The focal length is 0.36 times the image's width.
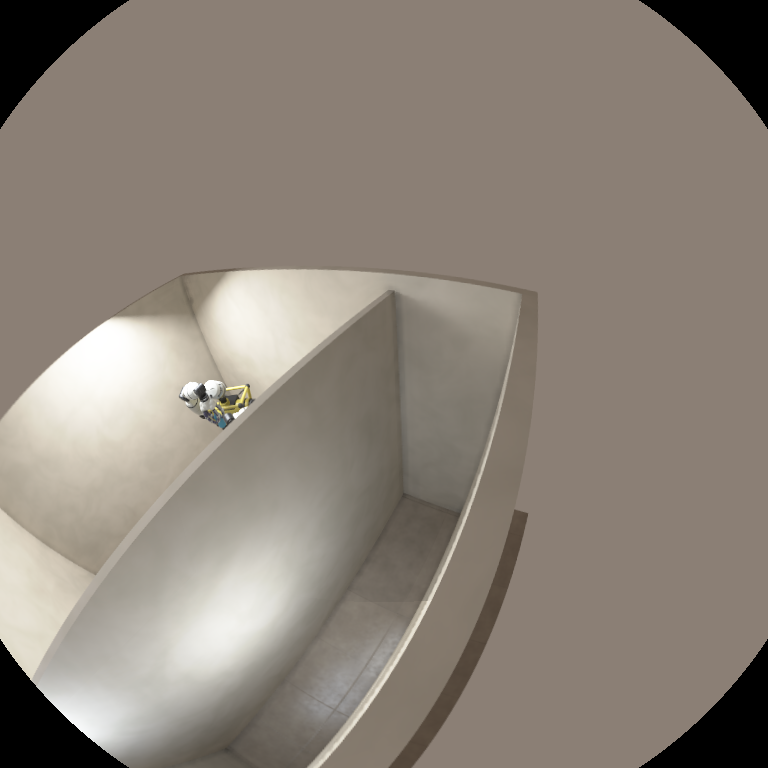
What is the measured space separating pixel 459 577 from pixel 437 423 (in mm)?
1688

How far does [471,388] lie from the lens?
5.495ft

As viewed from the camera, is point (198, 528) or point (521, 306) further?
point (521, 306)

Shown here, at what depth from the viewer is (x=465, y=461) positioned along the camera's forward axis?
7.003 ft

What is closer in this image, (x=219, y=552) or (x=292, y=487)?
(x=219, y=552)

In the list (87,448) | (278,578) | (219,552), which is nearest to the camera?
(219,552)

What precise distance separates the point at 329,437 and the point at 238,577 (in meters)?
0.788

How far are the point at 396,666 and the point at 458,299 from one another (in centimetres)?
144.6

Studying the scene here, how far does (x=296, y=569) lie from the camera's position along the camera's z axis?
4.149 feet

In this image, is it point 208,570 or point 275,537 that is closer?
point 208,570

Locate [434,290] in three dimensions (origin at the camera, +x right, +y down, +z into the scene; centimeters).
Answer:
(26.7, -49.5, 139.9)

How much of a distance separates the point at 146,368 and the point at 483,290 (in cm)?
355.7

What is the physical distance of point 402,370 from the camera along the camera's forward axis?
6.111 ft

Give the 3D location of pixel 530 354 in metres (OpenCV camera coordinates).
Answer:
(0.462, -0.093, 0.791)

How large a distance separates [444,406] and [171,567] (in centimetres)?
176.5

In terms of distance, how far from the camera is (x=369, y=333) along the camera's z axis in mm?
1384

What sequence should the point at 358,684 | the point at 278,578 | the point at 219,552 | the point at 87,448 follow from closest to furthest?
the point at 219,552 → the point at 278,578 → the point at 358,684 → the point at 87,448

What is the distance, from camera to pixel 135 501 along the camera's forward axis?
2439 mm

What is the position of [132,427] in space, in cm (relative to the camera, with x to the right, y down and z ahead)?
(-308.0, 53.3, 238.8)

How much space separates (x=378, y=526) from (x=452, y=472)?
2.979 ft

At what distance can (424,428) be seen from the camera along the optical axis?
2.122m

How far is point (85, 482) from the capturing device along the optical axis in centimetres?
175.5

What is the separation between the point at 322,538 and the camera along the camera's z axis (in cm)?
146.6
